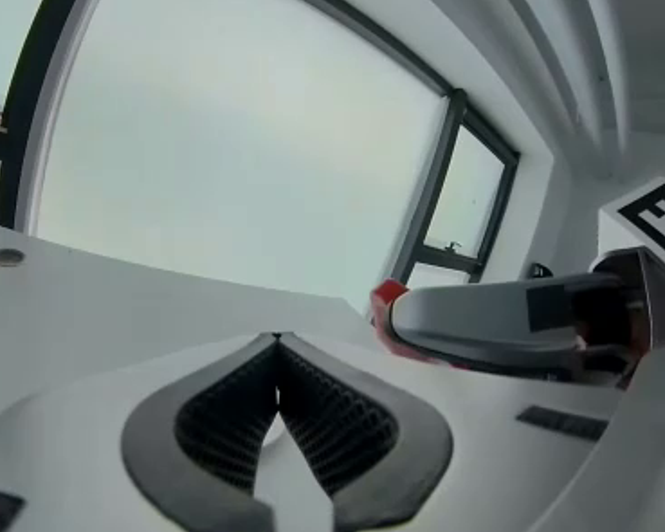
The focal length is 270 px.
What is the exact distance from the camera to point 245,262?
3.253ft

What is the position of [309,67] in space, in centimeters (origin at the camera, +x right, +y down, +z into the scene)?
(-5.8, -70.1, 80.2)

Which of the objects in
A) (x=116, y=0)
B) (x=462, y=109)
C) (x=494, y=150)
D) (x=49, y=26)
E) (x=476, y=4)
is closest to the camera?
(x=49, y=26)

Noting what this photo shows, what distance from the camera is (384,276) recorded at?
1.433 metres

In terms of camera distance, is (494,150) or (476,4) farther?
(494,150)

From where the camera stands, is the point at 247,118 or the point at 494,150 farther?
the point at 494,150

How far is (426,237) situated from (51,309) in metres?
1.544

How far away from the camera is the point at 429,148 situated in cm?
126.5

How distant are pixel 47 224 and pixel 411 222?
150.8 centimetres

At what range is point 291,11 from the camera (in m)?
0.678

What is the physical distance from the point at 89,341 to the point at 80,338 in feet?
0.043

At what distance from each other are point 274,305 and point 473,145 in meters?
1.496

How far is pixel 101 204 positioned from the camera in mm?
641

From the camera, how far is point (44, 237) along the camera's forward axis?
57.9 centimetres

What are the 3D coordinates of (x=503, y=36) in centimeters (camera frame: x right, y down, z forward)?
(82.5, -93.4, 87.4)

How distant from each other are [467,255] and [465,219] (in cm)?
28.6

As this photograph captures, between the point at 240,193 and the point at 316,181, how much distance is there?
302 millimetres

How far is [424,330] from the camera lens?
0.388 feet

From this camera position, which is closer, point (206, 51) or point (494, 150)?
point (206, 51)

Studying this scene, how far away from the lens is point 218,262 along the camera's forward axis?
93.5 centimetres

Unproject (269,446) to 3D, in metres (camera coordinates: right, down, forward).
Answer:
(-0.060, 0.202, 0.283)

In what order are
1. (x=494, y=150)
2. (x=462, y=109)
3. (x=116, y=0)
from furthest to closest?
(x=494, y=150) → (x=462, y=109) → (x=116, y=0)

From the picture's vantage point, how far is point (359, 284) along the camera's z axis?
1366 millimetres
